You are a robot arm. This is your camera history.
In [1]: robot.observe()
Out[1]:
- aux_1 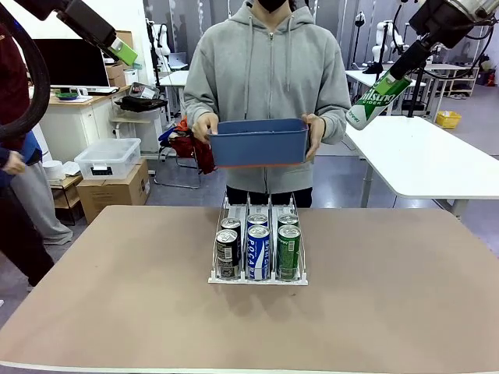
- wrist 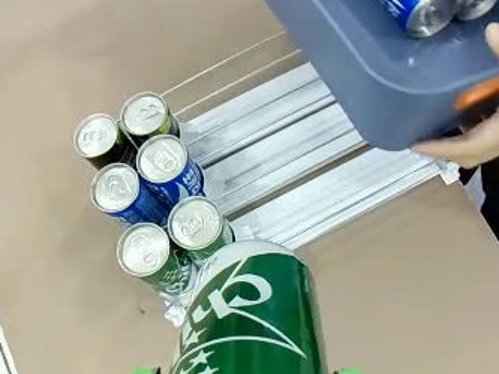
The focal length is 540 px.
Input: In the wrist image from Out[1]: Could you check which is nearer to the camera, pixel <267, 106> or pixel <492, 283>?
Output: pixel <492, 283>
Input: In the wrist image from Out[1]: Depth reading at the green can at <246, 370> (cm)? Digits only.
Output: 11.8
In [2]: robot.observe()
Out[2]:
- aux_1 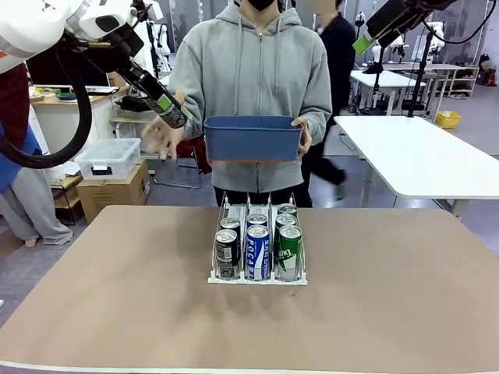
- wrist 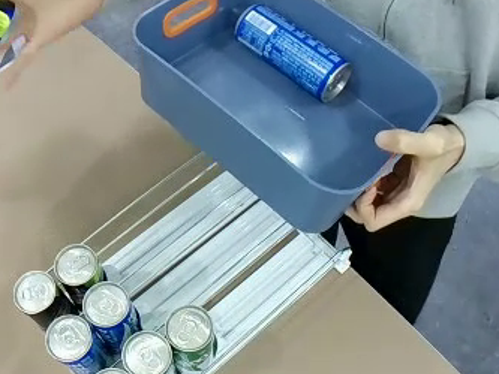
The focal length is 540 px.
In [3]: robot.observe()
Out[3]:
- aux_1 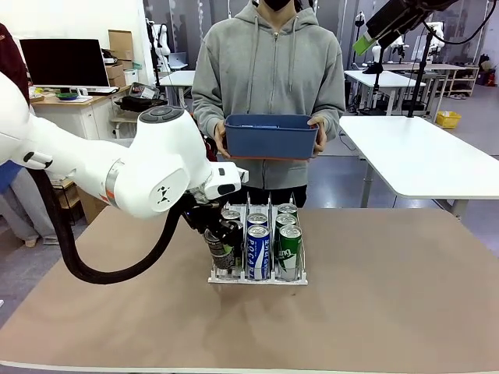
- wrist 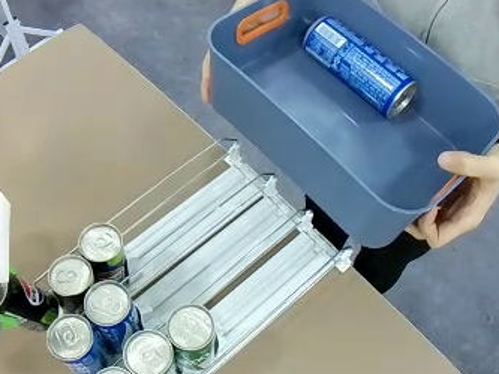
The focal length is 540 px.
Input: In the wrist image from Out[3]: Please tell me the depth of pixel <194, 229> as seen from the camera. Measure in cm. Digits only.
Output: 75.0
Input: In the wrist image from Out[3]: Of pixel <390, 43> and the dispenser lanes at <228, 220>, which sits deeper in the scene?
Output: dispenser lanes at <228, 220>
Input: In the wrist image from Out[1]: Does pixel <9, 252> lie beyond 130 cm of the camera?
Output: no
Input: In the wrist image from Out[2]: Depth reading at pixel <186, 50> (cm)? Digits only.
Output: 60.7
